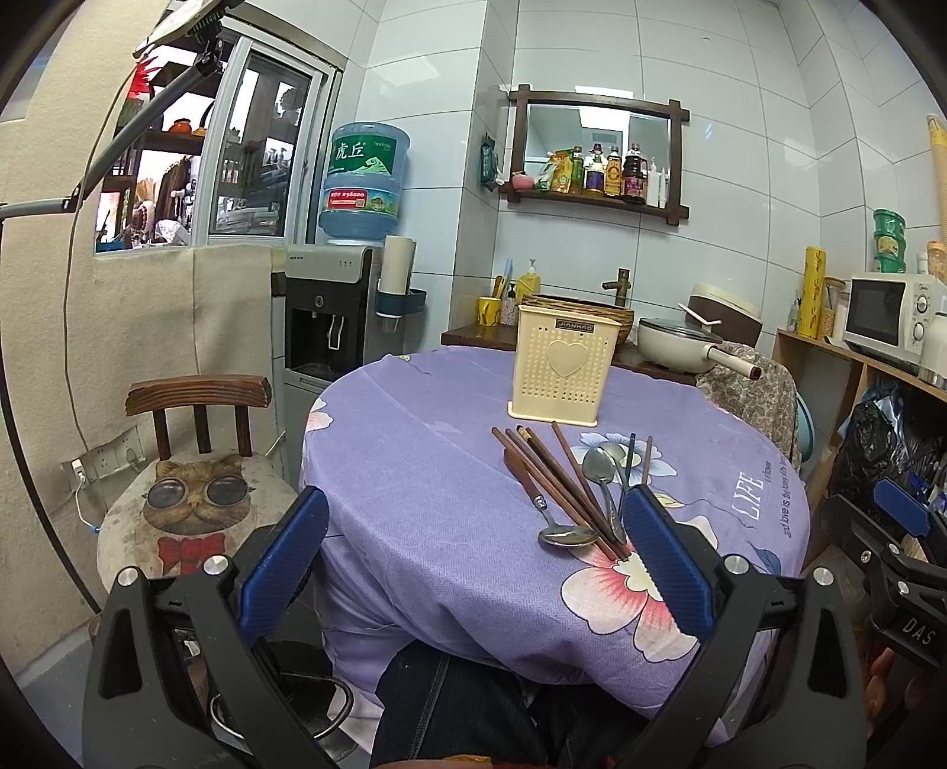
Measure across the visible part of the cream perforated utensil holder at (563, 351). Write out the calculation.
Actual span: about 13.4 cm
Opposite edges: (515, 361), (608, 372)
Span in the image = sqrt((608 - 515)^2 + (372 - 361)^2) = 94 px
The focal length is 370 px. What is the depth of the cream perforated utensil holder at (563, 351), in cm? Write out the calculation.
Depth = focal length * actual span / span in the image = 370 * 13.4 / 94 = 52.7 cm
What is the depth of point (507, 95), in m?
1.226
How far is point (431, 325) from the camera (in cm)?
122.1
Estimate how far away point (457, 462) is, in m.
0.382
